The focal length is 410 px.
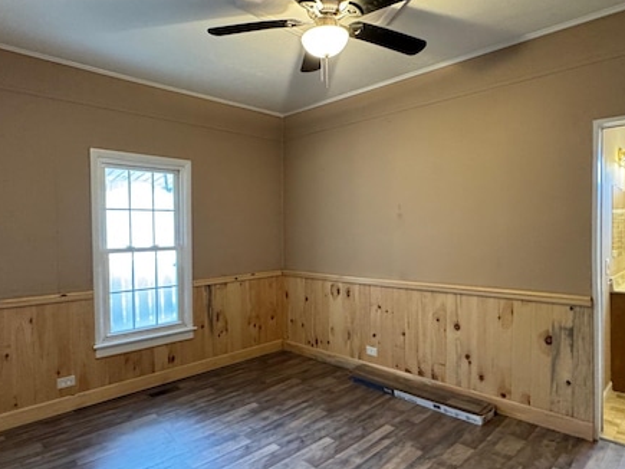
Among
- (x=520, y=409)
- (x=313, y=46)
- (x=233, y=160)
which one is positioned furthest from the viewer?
(x=233, y=160)

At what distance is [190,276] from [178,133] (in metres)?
1.42

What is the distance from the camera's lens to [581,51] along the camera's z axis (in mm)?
2746

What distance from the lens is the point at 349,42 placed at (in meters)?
3.08

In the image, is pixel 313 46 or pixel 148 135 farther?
pixel 148 135

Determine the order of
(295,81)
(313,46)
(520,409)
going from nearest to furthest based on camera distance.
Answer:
(313,46)
(520,409)
(295,81)

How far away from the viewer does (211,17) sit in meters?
2.71

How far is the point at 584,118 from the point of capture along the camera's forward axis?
108 inches

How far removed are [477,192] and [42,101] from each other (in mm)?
3499

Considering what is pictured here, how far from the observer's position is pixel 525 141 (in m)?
3.03

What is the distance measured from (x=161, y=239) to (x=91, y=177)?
82cm

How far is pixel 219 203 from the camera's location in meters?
4.43

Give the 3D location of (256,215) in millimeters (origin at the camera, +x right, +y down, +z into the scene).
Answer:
(-635, -213, 4771)

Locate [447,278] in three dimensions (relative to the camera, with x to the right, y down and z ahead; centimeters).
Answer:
(116, 38, 348)

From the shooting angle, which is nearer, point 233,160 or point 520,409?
point 520,409

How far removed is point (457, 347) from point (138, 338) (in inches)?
112

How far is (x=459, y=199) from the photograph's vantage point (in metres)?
3.40

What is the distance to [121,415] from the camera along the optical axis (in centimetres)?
330

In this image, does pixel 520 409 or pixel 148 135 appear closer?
pixel 520 409

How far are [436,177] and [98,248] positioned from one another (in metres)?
2.97

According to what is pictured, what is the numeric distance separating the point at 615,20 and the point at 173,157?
3613 mm

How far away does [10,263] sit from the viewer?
125 inches

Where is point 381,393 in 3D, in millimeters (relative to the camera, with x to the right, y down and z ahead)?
(617, 1416, 3603)
